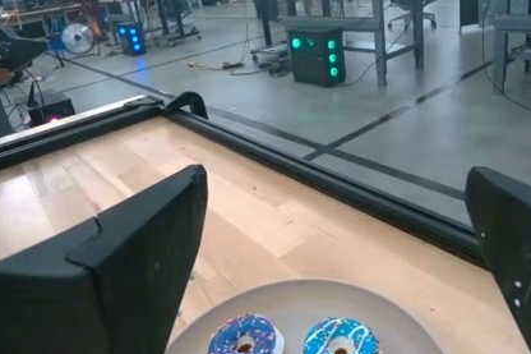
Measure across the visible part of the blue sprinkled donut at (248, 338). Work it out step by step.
Physical size ≈ 4.5 cm
Edge pixels: (213, 335), (281, 335)
Size in pixels = 281 - 213 = 68 px
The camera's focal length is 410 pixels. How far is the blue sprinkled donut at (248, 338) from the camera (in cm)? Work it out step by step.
Distance from the camera = focal length · physical size / size in pixels = 410 · 4.5 / 68 = 27.1 cm
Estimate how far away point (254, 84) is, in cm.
401.7
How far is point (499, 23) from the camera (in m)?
2.910
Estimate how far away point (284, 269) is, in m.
0.355
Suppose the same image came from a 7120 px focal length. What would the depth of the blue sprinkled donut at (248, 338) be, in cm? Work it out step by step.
Distance from the camera = focal length · physical size / size in pixels = 7120 · 4.5 / 68 = 471.2 cm
